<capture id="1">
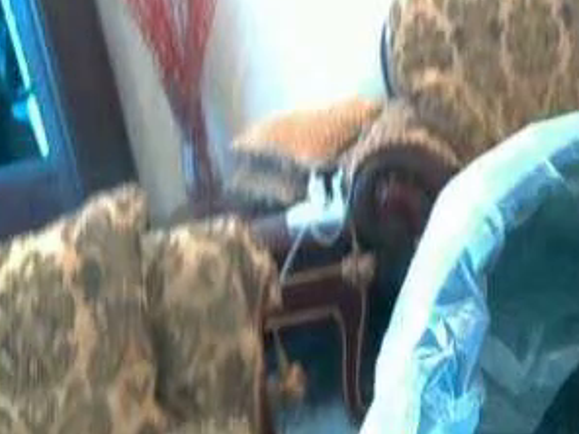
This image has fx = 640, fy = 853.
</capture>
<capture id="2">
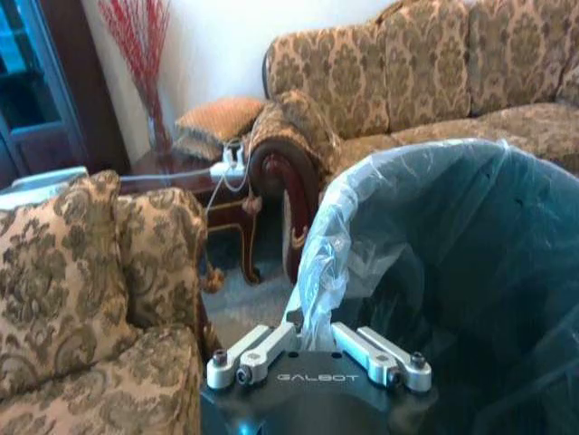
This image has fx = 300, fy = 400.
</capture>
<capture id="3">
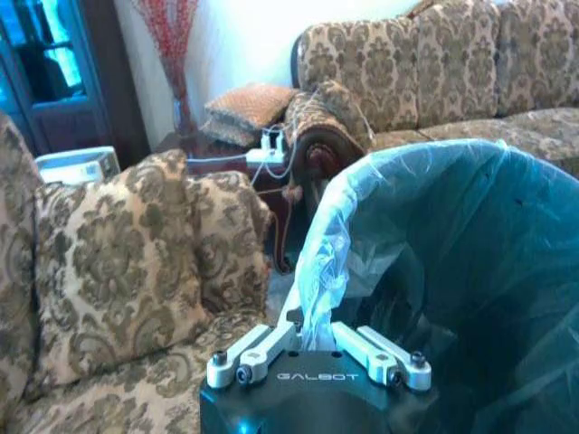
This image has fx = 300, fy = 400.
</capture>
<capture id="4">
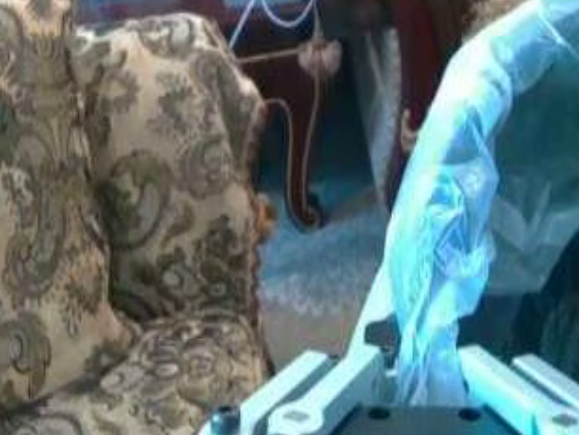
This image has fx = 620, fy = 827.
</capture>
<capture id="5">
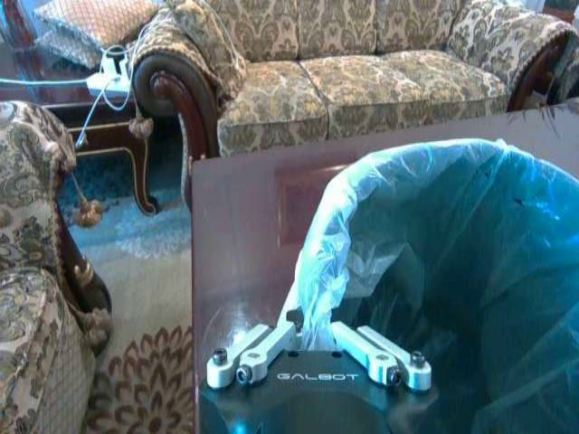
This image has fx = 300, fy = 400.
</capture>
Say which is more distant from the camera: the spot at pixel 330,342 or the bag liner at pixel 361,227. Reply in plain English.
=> The bag liner at pixel 361,227 is further away.
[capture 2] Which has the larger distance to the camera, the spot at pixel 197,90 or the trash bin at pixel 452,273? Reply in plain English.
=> The spot at pixel 197,90, by depth.
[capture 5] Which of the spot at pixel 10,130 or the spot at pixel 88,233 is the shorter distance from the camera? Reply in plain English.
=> The spot at pixel 10,130, it seems.
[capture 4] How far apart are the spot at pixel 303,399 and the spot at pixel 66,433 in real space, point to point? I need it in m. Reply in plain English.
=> Approximately 0.66 metres.
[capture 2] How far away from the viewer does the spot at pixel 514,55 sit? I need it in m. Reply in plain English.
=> That's 1.76 metres.
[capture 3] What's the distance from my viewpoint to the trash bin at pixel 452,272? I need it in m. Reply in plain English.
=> I'd say 0.26 metres.
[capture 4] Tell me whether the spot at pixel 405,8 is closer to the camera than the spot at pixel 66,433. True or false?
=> false
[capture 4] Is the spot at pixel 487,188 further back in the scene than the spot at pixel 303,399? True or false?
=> true
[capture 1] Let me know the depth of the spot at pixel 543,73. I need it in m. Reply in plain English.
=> Roughly 2.04 metres from the viewpoint.
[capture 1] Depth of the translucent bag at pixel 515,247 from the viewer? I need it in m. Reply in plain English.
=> The translucent bag at pixel 515,247 sits about 0.20 metres away.
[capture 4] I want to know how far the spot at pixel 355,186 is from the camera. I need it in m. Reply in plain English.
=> I'd say 1.67 metres.
